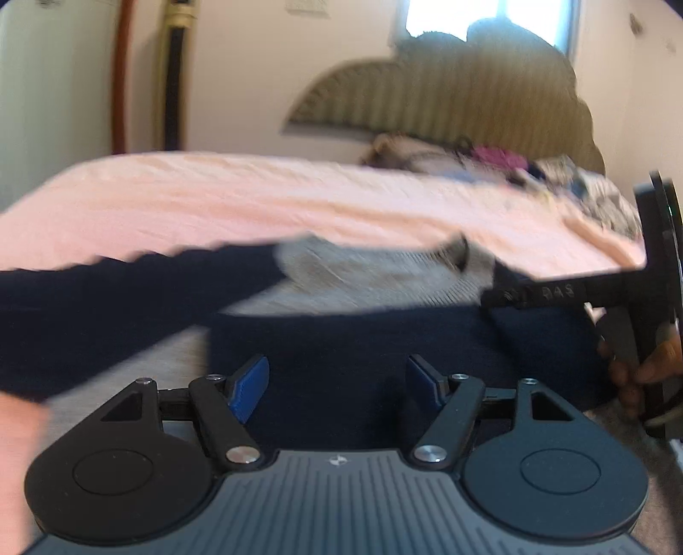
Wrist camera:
[request] Could you estimate how far the spot at (481, 335) is from the camera?
(A) 0.21 meters
(B) 0.15 meters
(C) 0.31 meters
[reply] (A) 0.21 meters
[request] How far from the camera would you say the spot at (374, 145) is?
(A) 2.20 meters
(B) 1.24 meters
[reply] (B) 1.24 meters
[request] How far away from the viewer does the spot at (574, 226) sit?
(A) 0.72 meters
(B) 0.51 meters
(C) 1.00 meters
(D) 1.41 meters
[reply] (B) 0.51 meters
[request] does the spot at (329, 461) sit further than 0.1 meters away from the lens
(A) Yes
(B) No
[reply] (B) No
[request] How far is the spot at (236, 441) from where the picture was taken?
(A) 0.04 meters
(B) 0.06 meters
[reply] (B) 0.06 meters
[request] what is distance of the spot at (157, 192) to the camera
(A) 0.22 meters
(B) 0.62 meters
(C) 0.37 meters
[reply] (C) 0.37 meters
[request] what depth is the spot at (415, 74) at
(A) 1.12 meters
(B) 0.75 meters
[reply] (A) 1.12 meters
[request] I'd like to know the distance between the spot at (415, 74) and the spot at (236, 441).
(A) 1.44 meters
(B) 0.96 meters
(C) 2.18 meters
(D) 0.63 meters
[reply] (A) 1.44 meters
